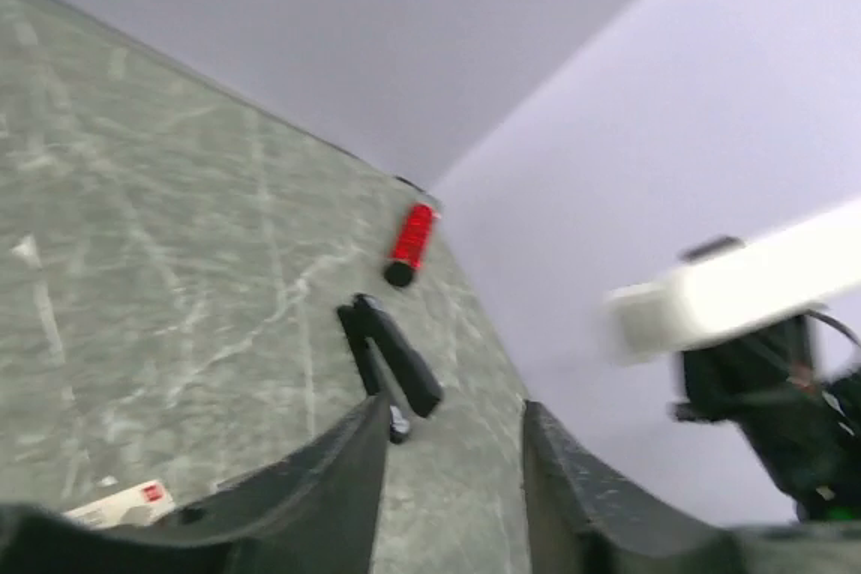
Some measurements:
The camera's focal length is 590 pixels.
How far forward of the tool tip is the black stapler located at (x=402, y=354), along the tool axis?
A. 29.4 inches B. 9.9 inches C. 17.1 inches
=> B.
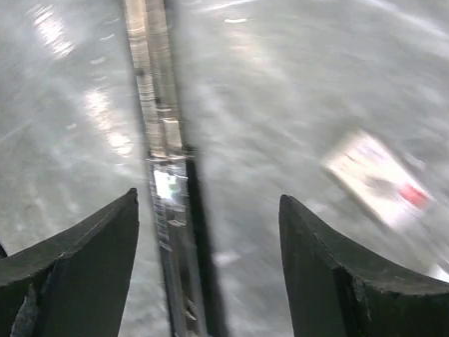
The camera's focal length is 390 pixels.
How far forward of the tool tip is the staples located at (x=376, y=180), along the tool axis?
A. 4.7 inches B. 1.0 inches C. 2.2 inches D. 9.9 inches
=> C.
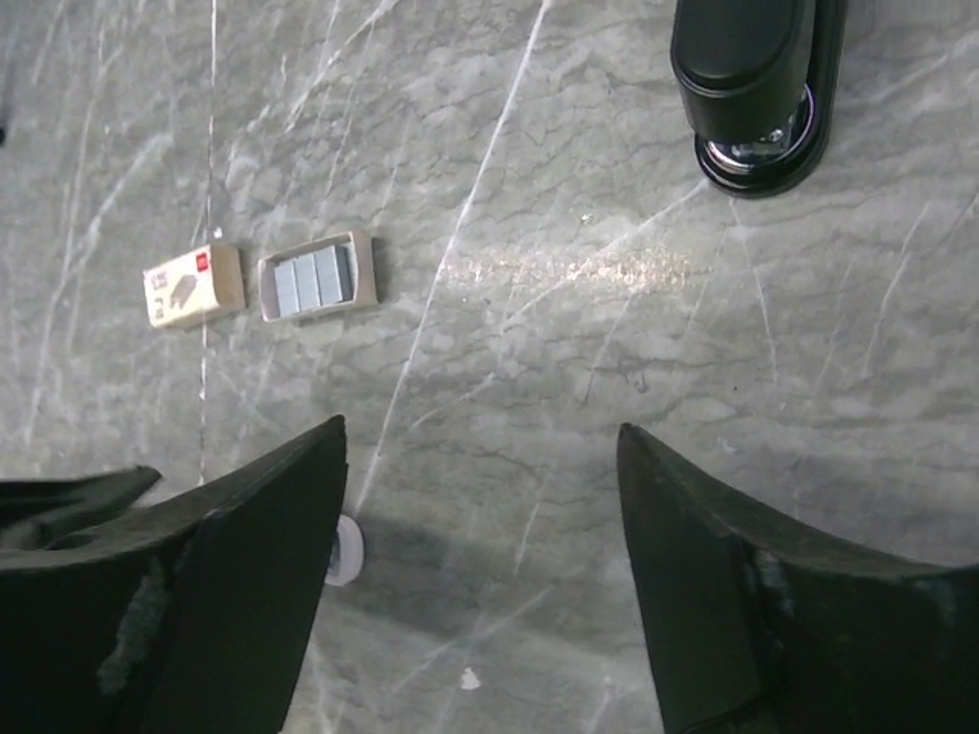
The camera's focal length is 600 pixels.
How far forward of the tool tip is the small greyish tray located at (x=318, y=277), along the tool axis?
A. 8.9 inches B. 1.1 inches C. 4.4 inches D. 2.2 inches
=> C.
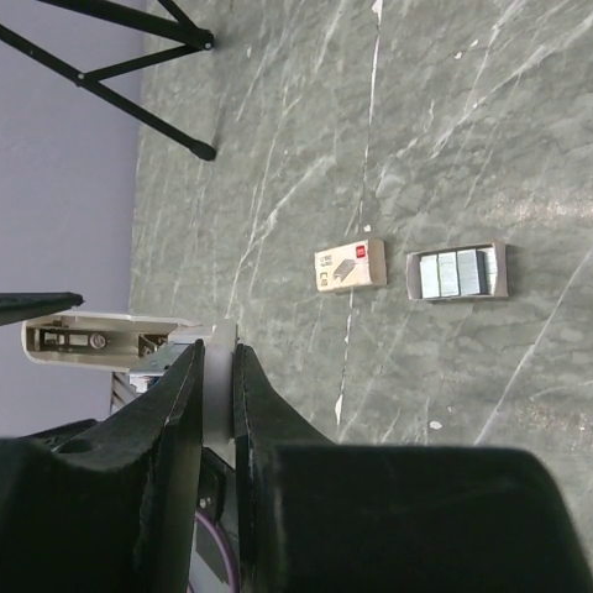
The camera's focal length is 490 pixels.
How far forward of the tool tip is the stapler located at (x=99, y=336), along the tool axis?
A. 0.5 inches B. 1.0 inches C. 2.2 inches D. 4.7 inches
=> C.
